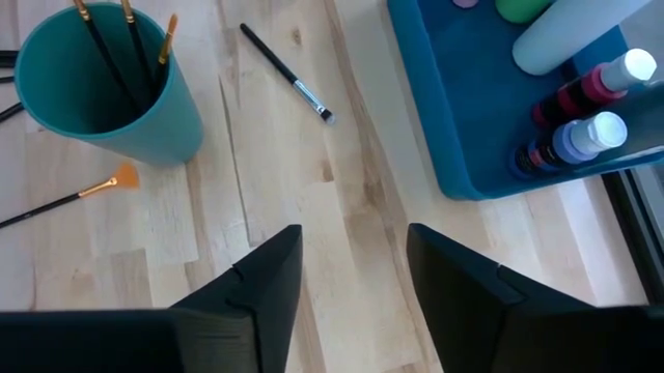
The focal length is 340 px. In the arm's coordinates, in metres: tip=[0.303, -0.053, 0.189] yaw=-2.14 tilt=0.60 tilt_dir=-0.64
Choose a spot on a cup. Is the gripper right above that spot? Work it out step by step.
Cup: at (75, 99)
Where the gripper would land: (331, 257)
Gap right in the image ~ -0.180 m
Gap up in the image ~ 0.101 m
Image right, in the arm's axes = (cos(yaw), sin(yaw)) = (cos(-2.14), sin(-2.14)) = (-0.539, -0.842)
Image up, in the arm's axes = (-sin(yaw), cos(yaw)) = (0.842, -0.539)
Move = gap right * image right + gap up * image up = -0.180 * (-0.539, -0.842) + 0.101 * (0.842, -0.539) = (0.182, 0.097) m
New position = tip + move = (0.303, -0.053) + (0.182, 0.097) = (0.485, 0.044) m
Length of the move = sqrt(0.182**2 + 0.097**2) = 0.206 m
Lined up (within 0.02 m)? 0.206 >= 0.02, so no
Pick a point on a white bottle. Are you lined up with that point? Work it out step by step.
White bottle: at (577, 20)
Where the gripper would land: (331, 257)
Gap right in the image ~ 0.206 m
Gap up in the image ~ 0.197 m
Image right, in the arm's axes = (cos(yaw), sin(yaw)) = (cos(-2.14), sin(-2.14)) = (-0.539, -0.842)
Image up, in the arm's axes = (-sin(yaw), cos(yaw)) = (0.842, -0.539)
Move = gap right * image right + gap up * image up = 0.206 * (-0.539, -0.842) + 0.197 * (0.842, -0.539) = (0.055, -0.280) m
New position = tip + move = (0.303, -0.053) + (0.055, -0.280) = (0.358, -0.333) m
Length of the move = sqrt(0.055**2 + (-0.280)**2) = 0.285 m
Lined up (within 0.02 m)? 0.285 >= 0.02, so no
